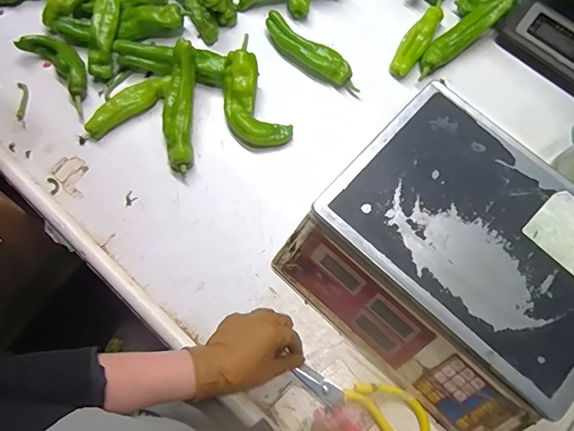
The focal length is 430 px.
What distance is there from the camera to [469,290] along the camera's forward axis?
0.465 m

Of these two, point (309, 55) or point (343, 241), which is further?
point (309, 55)

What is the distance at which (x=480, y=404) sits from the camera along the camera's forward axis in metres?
0.476

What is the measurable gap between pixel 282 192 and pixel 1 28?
1.620 ft

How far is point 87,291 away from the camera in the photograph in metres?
1.024

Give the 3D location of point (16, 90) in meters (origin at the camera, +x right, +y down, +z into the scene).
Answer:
(-0.397, -0.184, 0.636)

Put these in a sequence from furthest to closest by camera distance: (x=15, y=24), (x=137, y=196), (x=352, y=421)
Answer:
1. (x=15, y=24)
2. (x=137, y=196)
3. (x=352, y=421)

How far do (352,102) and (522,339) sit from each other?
0.390 m

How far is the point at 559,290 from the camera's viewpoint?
0.461 m

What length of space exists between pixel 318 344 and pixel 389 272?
0.142m

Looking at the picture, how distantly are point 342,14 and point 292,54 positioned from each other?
0.124 meters

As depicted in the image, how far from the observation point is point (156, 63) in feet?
2.057

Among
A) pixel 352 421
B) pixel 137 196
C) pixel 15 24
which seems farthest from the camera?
pixel 15 24

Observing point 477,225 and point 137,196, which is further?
point 137,196

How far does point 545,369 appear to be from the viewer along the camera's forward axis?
1.442 feet

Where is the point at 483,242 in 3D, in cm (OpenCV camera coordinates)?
(21.9, 3.0, 47.8)

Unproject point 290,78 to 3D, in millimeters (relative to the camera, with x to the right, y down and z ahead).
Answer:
(5, -209, 656)

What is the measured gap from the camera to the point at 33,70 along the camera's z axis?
0.645 meters

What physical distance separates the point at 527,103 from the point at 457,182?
0.838 ft

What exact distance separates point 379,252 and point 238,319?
0.174 meters

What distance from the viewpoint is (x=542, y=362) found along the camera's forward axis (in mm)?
441

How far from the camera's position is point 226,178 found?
2.008 ft

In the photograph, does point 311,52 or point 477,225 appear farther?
point 311,52
